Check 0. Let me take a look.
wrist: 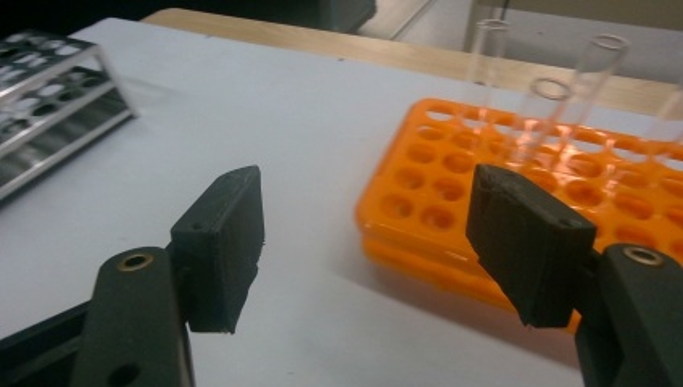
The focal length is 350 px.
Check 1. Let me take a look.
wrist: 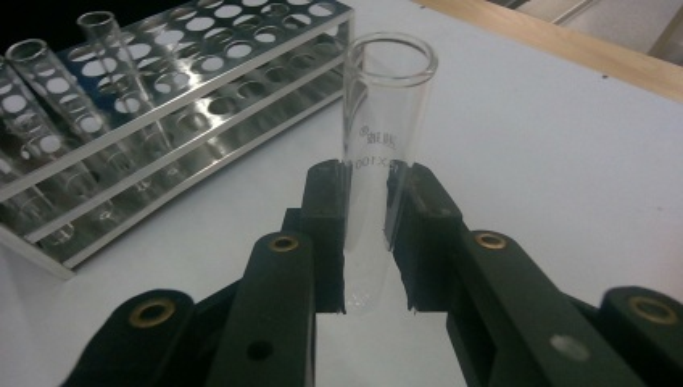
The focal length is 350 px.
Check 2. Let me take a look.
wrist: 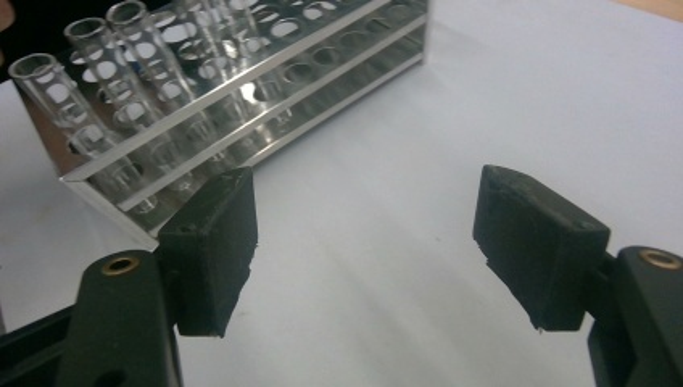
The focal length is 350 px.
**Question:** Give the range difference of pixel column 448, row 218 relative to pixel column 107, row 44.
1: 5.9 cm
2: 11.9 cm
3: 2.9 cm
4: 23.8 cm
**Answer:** 1

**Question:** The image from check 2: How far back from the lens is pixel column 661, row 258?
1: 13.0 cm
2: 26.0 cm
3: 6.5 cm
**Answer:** 3

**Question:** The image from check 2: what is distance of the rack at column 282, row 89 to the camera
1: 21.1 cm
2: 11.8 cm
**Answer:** 1

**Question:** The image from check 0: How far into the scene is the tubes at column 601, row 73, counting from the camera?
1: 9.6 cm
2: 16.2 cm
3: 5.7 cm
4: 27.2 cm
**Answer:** 2

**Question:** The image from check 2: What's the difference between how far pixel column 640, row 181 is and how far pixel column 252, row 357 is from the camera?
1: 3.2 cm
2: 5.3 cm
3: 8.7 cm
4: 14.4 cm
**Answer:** 1

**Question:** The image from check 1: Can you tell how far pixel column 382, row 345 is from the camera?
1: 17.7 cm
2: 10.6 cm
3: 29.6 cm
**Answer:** 1

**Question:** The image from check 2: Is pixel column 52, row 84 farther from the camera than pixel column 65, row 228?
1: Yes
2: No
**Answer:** 2

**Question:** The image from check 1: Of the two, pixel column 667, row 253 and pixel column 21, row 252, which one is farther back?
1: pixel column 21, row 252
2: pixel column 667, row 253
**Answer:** 2

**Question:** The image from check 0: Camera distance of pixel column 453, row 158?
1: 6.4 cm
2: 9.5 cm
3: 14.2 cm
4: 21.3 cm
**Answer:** 4

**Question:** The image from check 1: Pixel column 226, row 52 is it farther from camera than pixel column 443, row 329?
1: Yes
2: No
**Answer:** 1

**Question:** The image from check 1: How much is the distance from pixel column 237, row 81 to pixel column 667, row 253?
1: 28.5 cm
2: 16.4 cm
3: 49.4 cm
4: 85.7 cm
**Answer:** 1

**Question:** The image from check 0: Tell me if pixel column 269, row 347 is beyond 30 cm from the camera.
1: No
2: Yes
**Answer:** 1

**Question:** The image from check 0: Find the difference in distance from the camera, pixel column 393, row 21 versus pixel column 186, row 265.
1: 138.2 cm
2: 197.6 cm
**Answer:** 2

